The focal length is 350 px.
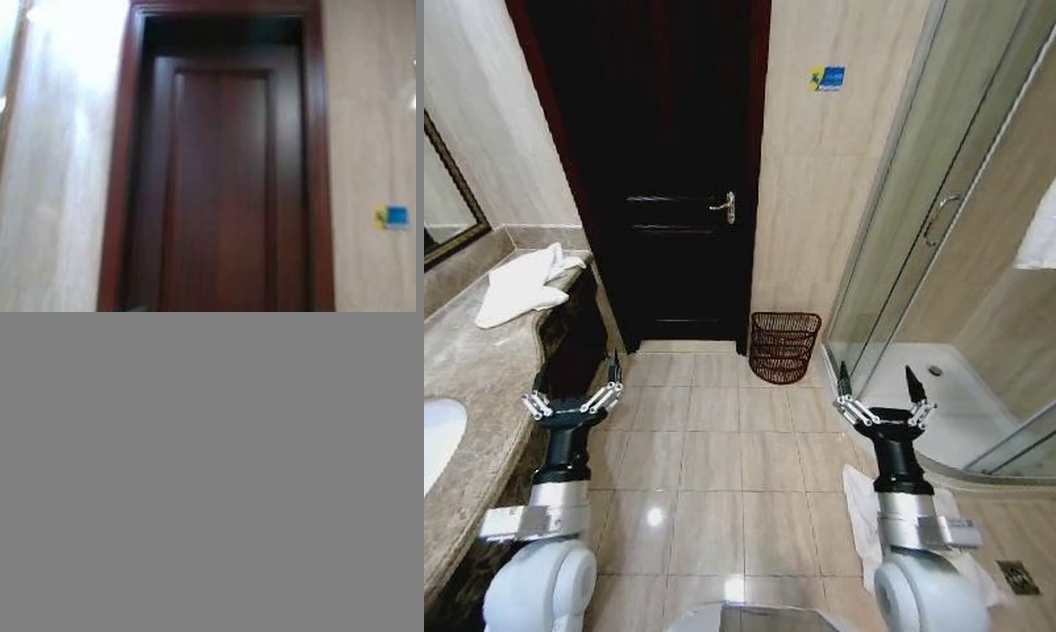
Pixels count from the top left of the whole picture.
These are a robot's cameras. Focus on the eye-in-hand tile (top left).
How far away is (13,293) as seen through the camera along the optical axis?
1215 millimetres

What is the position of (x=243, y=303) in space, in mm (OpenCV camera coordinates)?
(128, 405, 1263)

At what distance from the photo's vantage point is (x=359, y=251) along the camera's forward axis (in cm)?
119.7

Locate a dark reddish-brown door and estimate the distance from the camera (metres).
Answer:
(225,187), 1.401 metres

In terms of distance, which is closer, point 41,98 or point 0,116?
point 0,116

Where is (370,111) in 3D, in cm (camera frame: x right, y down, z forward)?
(61.3, -12.6, 134.5)

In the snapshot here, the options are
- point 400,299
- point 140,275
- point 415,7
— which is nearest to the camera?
point 400,299

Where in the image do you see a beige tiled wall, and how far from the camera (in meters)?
[68, 187], 1.322 meters

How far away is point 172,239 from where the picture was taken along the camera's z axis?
53.27 inches

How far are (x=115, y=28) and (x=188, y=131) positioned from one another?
442 mm

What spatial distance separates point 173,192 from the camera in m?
1.409

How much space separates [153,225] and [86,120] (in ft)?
1.323

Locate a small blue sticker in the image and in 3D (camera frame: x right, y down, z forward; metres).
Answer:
[392, 219], at (0.650, 0.168, 1.222)

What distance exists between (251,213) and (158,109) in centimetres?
51.2

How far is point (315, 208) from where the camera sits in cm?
123.6

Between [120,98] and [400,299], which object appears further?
[120,98]

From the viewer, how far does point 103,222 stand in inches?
50.26

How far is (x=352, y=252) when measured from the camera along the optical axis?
1.198 meters

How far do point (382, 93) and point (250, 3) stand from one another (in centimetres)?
58.3

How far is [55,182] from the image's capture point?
133.0 centimetres
